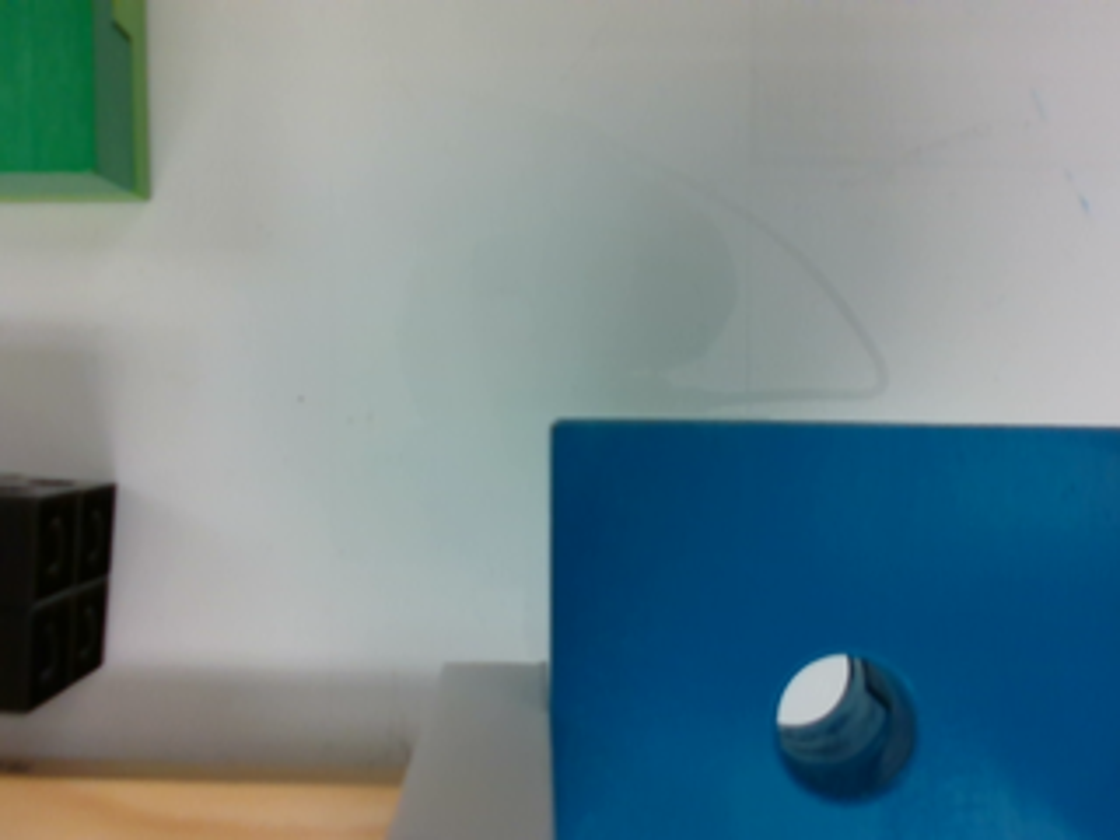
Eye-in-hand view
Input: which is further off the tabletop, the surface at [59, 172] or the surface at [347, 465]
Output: The surface at [59, 172].
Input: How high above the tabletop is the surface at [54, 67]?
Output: 29 mm.
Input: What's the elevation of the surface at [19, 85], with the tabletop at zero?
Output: 29 mm.
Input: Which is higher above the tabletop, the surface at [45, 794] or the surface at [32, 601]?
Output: The surface at [32, 601].
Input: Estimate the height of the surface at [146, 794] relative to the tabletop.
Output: 16 mm.
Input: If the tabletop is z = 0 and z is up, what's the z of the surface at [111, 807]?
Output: 15 mm.
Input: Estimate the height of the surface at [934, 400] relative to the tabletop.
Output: 0 mm.
